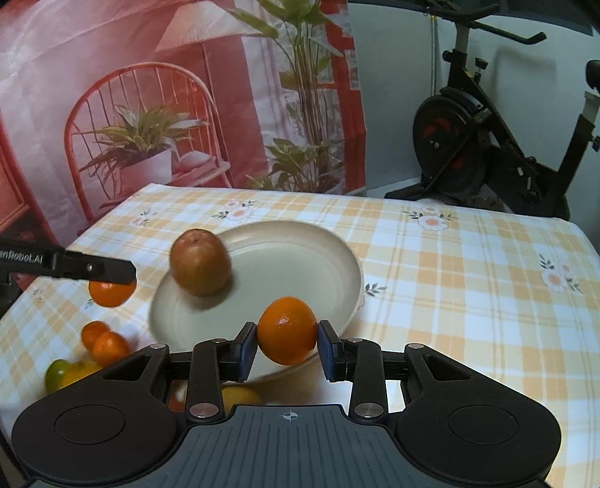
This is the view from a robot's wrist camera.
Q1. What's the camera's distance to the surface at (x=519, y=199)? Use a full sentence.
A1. The estimated depth of the surface at (x=519, y=199) from the camera is 74.7 centimetres.

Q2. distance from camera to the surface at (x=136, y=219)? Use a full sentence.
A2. The distance from the camera to the surface at (x=136, y=219) is 46.9 centimetres.

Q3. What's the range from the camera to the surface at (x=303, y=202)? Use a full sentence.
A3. The surface at (x=303, y=202) has a depth from the camera of 40.0 centimetres.

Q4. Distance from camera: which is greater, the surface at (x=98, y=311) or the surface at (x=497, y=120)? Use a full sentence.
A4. Looking at the surface at (x=98, y=311) and the surface at (x=497, y=120), the one further back is the surface at (x=497, y=120).

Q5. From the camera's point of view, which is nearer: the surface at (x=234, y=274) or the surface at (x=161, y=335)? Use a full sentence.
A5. Comparing how far the surface at (x=234, y=274) and the surface at (x=161, y=335) are from the camera, the nearer is the surface at (x=161, y=335).

